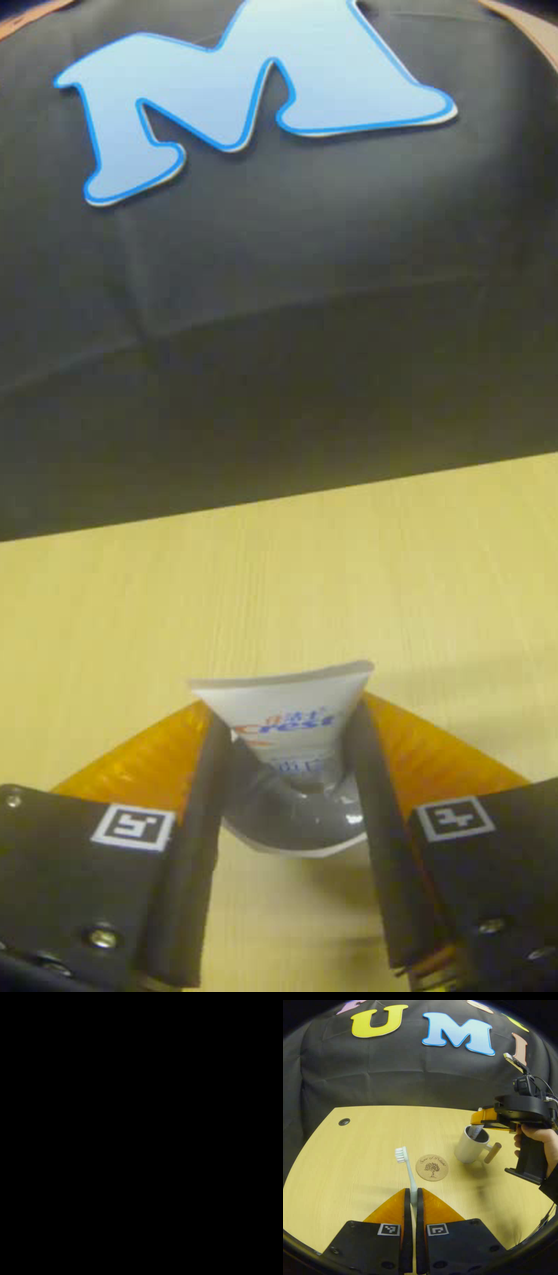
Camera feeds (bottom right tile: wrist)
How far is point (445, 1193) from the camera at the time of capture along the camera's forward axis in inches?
11.52

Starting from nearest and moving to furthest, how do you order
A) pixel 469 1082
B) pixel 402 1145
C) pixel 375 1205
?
1. pixel 375 1205
2. pixel 402 1145
3. pixel 469 1082

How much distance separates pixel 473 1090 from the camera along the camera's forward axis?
590mm

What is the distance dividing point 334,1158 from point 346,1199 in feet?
0.558

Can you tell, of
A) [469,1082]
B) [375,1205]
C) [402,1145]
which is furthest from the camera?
[469,1082]

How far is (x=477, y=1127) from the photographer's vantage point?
0.302 metres

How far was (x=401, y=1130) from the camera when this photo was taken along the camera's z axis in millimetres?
459

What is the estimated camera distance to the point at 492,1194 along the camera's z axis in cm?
29.5

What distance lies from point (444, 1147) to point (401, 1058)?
0.517 m

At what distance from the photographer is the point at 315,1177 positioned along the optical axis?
0.267m

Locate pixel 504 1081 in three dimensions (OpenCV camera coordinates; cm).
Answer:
(45.9, -34.4, 47.5)

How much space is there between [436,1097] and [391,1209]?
62.9 cm

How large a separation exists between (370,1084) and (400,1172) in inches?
20.86

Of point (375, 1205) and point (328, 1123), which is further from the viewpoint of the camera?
point (328, 1123)

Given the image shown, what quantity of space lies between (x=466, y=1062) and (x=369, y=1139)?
2.035 ft

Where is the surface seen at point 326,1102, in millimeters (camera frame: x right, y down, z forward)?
(-590, -263, 570)

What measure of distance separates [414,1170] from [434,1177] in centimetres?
5.9

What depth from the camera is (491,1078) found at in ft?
1.658

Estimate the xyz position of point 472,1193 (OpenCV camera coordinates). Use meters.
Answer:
(0.151, 0.181, 0.295)

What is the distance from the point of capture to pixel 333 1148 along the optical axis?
14.36 inches

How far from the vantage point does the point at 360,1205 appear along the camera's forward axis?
0.769ft

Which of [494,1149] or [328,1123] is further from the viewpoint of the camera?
[328,1123]

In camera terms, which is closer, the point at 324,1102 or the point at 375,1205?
the point at 375,1205
